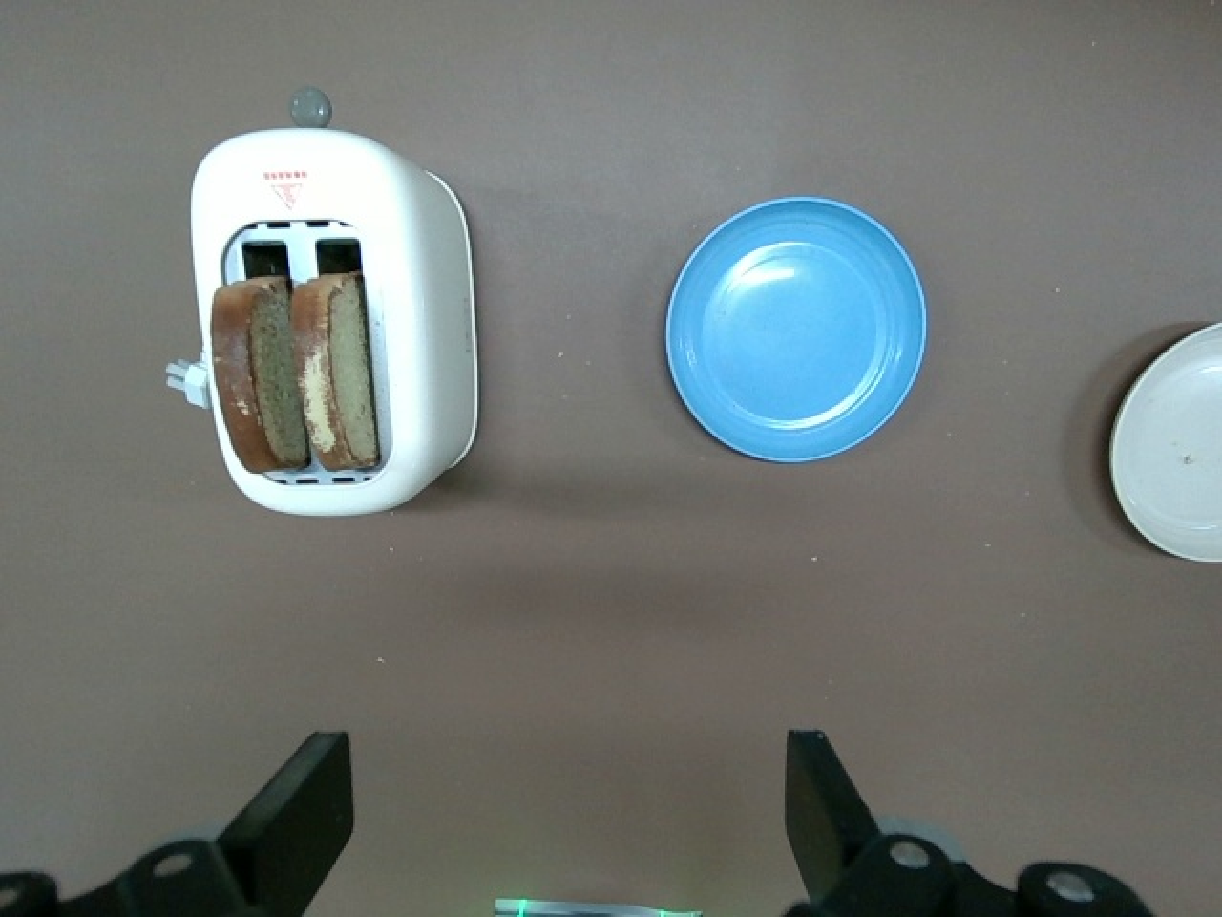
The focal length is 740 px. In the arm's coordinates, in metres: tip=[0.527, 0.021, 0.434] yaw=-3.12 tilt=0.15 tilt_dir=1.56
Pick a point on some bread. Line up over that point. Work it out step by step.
Bread: pixel (329, 304)
Where the gripper would land: (605, 417)
Error right in the image: about -0.133 m
Error up in the image: about 0.096 m
Image right, in the arm's axes = (cos(yaw), sin(yaw)) = (cos(-3.12), sin(-3.12)) = (-1.000, -0.022)
Image up, in the arm's axes = (-sin(yaw), cos(yaw)) = (0.022, -1.000)
Move = error right * image right + error up * image up = -0.133 * (-1.000, -0.022) + 0.096 * (0.022, -1.000) = (0.135, -0.093) m
Target = tip + move = (0.527, 0.021) + (0.135, -0.093) = (0.662, -0.072) m
Distance to move = sqrt(0.135^2 + (-0.093)^2) = 0.164 m
Lined up before the move (within 0.02 m)? 0.164 >= 0.02, so no
